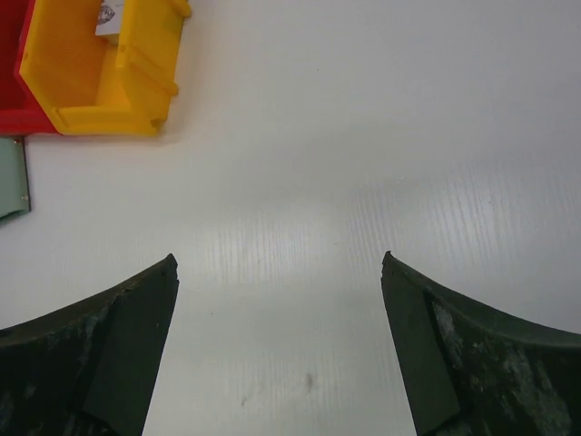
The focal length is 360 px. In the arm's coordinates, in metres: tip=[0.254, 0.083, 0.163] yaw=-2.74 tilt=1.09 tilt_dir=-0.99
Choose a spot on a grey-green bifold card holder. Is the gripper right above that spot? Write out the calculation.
Grey-green bifold card holder: at (14, 199)
Going straight down, the gripper lands at: (345, 277)
Gap right in the picture: about -0.371 m
Gap up in the picture: about 0.094 m
Picture right, in the arm's axes = (cos(yaw), sin(yaw)) = (cos(-2.74), sin(-2.74)) = (-0.920, -0.391)
Picture up, in the arm's axes = (-sin(yaw), cos(yaw)) = (0.391, -0.920)
Move = gap right * picture right + gap up * picture up = -0.371 * (-0.920, -0.391) + 0.094 * (0.391, -0.920) = (0.378, 0.059) m
Goal = tip + move = (0.254, 0.083) + (0.378, 0.059) = (0.632, 0.142) m
Length of the move = sqrt(0.378^2 + 0.059^2) = 0.383 m
Lined up (within 0.02 m)? 0.383 >= 0.02, so no
